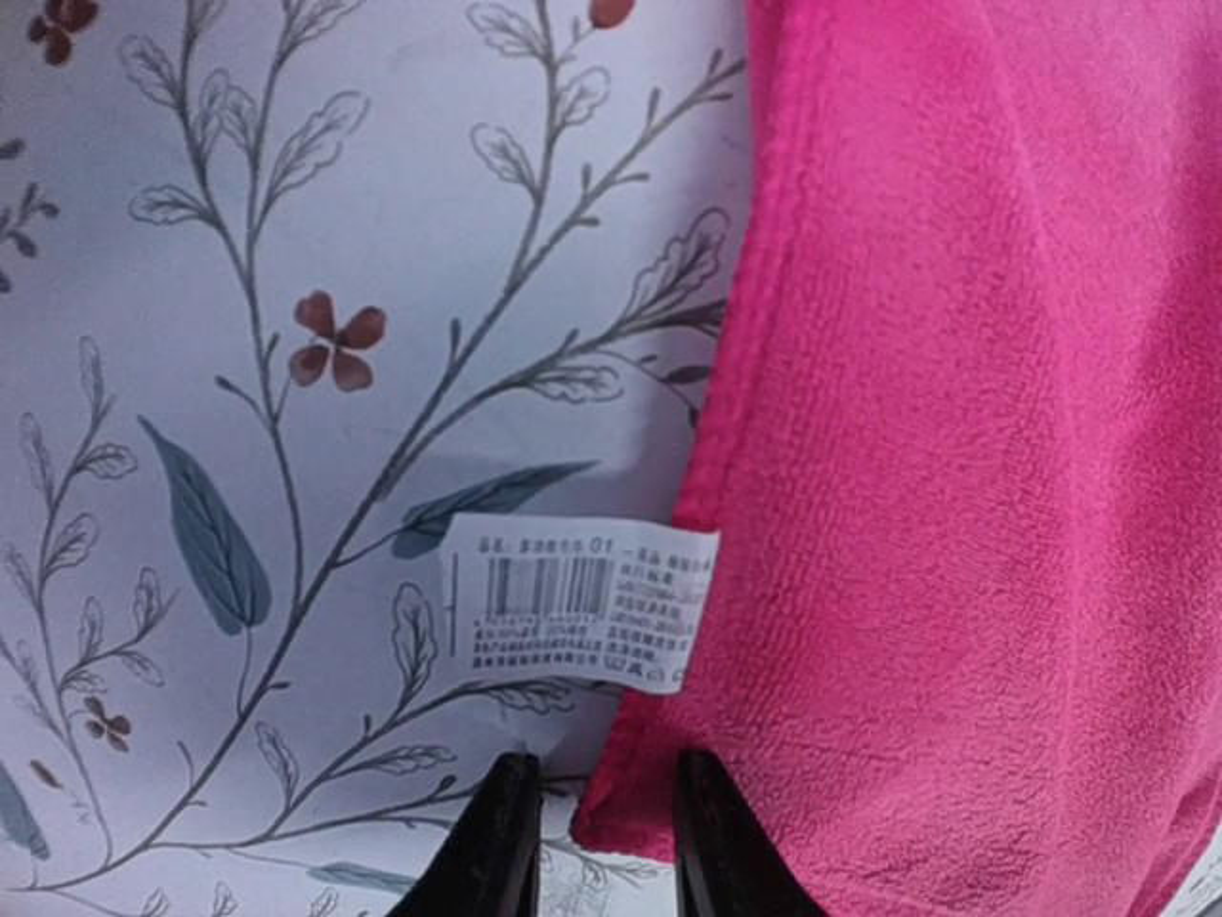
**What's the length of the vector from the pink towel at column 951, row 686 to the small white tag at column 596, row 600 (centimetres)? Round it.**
6cm

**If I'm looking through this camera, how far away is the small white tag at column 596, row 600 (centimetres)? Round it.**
8cm

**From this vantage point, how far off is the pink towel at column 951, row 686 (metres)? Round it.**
0.09m

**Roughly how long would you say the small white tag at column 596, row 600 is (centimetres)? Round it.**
3cm

